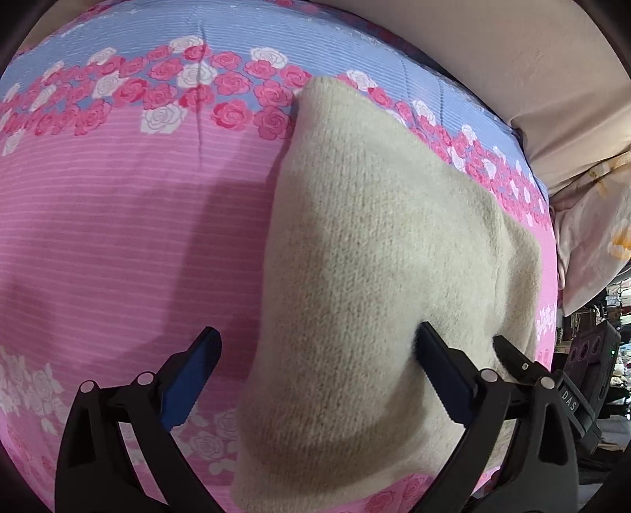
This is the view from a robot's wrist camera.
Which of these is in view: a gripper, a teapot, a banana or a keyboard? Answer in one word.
Gripper

Looking at this photo, is the spot at (x=282, y=63) or the pink rose-patterned bedspread at (x=118, y=221) farther from where the picture was taken? Answer in a sentence.
Checking the spot at (x=282, y=63) against the pink rose-patterned bedspread at (x=118, y=221), the farther from the camera turns out to be the spot at (x=282, y=63).

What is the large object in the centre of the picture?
A folded cream knitted garment or cloth

Can you tell how far the spot at (x=366, y=371) is from the camera? Report lengths in centimeters. Answer in a sentence.
In camera coordinates, the spot at (x=366, y=371) has a depth of 8.6 centimeters.

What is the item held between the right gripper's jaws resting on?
It is resting on a pink and blue fabric with a rose pattern.

What's the camera's distance to the cream knitted sweater at (x=367, y=253)? Report lengths in centimeters. Answer in a sentence.
Relative to the camera, the cream knitted sweater at (x=367, y=253) sits at a depth of 9.8 centimeters.

